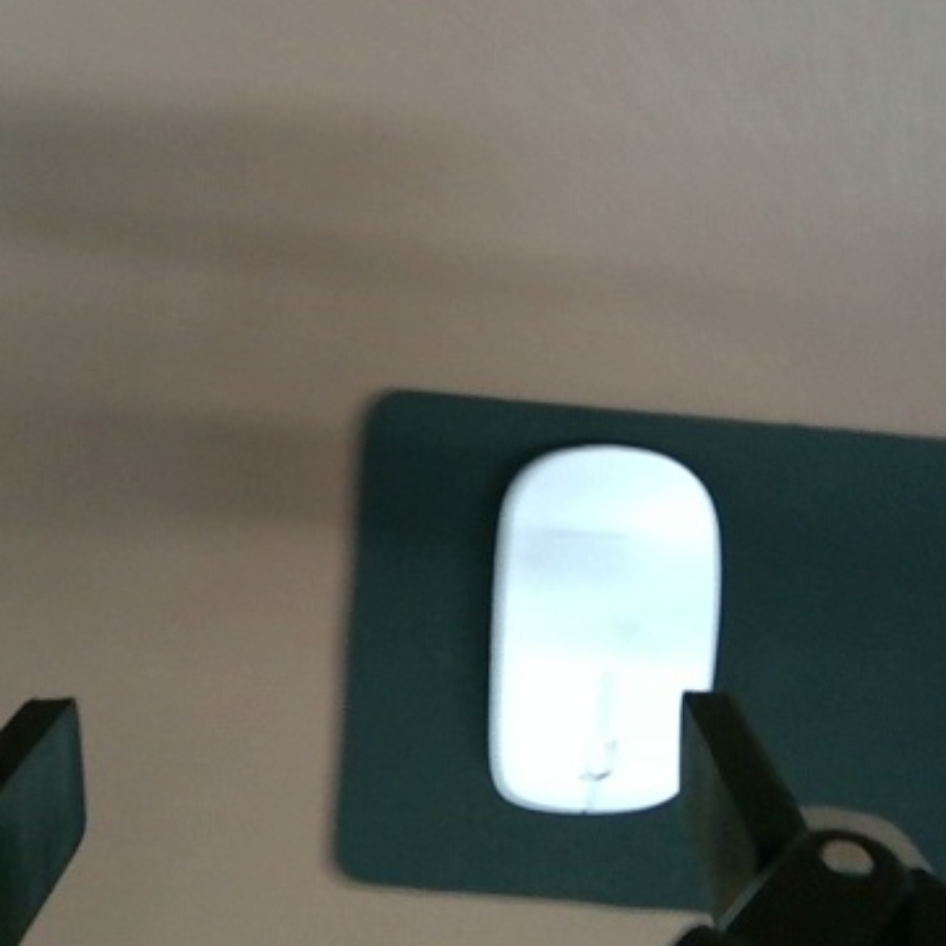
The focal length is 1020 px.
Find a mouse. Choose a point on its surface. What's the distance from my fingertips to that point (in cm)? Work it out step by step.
Where the fingertips would meet: at (386, 713), depth ≈ 16.4 cm
Mouse: at (604, 625), depth ≈ 27.7 cm
Forward = object depth − fingertip depth = 27.7 − 16.4 = 11.3 cm
Right of the fingertips ≈ 5.3 cm
Down from the fingertips ≈ 1.9 cm
Distance = √(forward² + right² + down²) = √(11.3² + 5.3² + 1.9²) = 12.6 cm
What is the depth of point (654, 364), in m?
0.274
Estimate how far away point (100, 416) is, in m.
0.279
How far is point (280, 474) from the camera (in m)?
0.284
